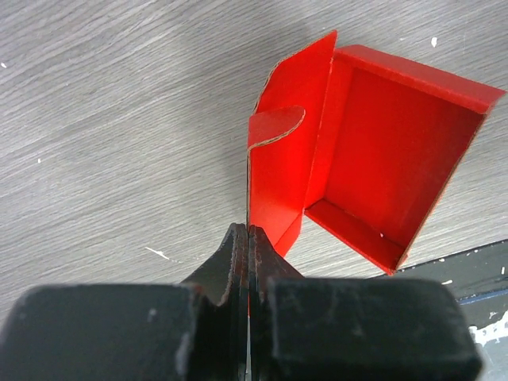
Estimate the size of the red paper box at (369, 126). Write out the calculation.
Actual size ≈ 12.0 cm
Edge pixels: (331, 233), (394, 57)
Size in the image = √((394 - 331)² + (233 - 57)²) = 187 px
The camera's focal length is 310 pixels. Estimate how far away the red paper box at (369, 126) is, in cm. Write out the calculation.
Distance = focal length × actual size / size in the image = 310 × 12.0 / 187 = 19.9 cm
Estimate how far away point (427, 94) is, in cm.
15.2
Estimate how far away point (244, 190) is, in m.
0.26
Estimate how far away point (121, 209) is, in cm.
27.1
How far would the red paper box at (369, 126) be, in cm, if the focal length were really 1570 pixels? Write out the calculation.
Distance = focal length × actual size / size in the image = 1570 × 12.0 / 187 = 100.7 cm
